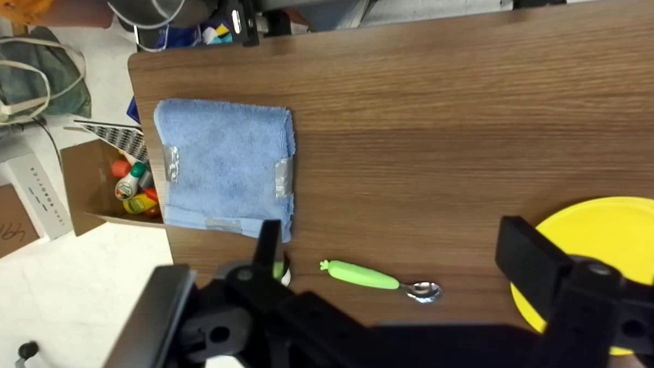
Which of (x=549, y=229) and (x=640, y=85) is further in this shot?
(x=549, y=229)

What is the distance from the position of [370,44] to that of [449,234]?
8.91 inches

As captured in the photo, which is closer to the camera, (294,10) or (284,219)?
(294,10)

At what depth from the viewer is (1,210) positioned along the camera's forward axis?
1.44m

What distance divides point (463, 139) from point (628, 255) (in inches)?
8.14

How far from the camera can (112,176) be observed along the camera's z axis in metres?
1.29

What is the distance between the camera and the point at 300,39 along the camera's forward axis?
1.398 feet

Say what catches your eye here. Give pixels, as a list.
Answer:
- ball [286, 278]

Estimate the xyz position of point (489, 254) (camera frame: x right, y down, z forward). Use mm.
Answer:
(184, 80, 452)

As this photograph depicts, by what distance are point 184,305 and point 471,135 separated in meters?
0.38

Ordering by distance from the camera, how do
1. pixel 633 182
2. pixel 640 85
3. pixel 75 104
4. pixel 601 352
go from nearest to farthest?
pixel 601 352
pixel 640 85
pixel 633 182
pixel 75 104

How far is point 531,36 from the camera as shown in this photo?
1.225ft

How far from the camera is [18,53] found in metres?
1.20

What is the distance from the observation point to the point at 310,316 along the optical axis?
9.1 cm

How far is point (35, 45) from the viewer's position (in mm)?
1245

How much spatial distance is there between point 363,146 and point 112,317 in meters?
1.69

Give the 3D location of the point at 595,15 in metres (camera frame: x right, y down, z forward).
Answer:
(0.237, -0.149, 0.357)

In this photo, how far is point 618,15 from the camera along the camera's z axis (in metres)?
0.35
